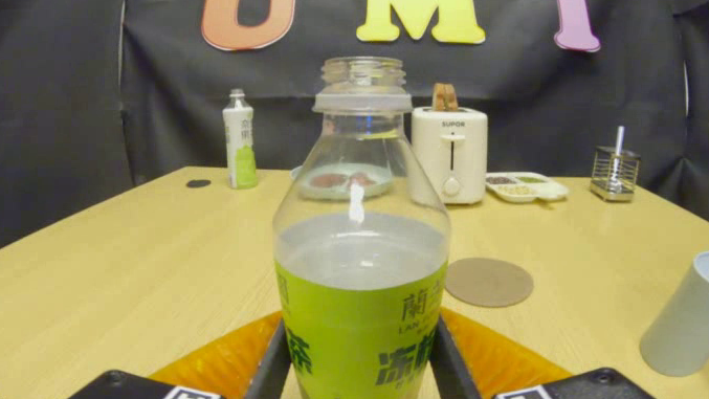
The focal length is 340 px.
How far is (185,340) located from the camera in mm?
221

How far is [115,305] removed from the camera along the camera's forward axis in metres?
0.247

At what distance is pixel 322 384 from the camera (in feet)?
0.370

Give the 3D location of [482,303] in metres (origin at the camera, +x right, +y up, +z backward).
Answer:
(0.107, -0.103, -0.261)

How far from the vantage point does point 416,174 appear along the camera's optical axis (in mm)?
108

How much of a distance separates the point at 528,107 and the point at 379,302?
82.5cm

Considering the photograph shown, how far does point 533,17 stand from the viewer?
0.647m

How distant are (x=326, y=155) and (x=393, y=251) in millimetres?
40

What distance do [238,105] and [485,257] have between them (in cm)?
51.1

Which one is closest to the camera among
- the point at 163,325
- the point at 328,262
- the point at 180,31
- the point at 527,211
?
the point at 328,262

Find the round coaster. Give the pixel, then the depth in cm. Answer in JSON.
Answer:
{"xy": [488, 282], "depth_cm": 29.2}

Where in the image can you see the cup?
[700, 315]

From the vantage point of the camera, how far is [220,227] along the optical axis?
1.473 ft

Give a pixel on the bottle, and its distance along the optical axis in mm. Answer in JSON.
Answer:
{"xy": [361, 263], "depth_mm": 96}

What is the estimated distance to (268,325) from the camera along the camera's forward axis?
0.132 meters

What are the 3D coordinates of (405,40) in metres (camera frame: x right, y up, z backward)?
(0.122, 0.436, -0.719)

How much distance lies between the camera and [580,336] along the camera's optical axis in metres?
0.202

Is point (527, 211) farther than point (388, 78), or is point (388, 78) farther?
point (527, 211)

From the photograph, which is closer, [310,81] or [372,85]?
[372,85]

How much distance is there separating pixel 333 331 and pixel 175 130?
0.920 metres
